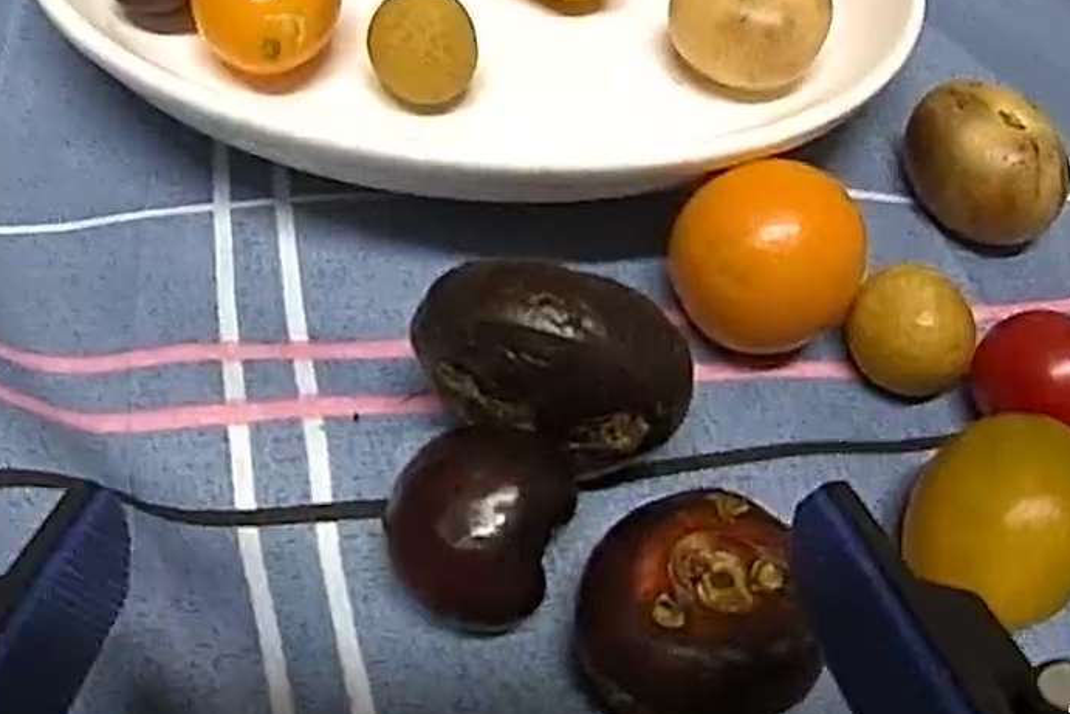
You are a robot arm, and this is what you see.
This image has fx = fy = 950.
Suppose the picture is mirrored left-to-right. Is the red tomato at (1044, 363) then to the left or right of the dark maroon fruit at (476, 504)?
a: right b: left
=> b
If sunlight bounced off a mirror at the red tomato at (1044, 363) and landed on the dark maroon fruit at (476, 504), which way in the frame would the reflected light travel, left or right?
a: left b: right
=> a
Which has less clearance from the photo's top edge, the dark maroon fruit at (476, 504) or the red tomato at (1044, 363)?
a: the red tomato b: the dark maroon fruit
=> a
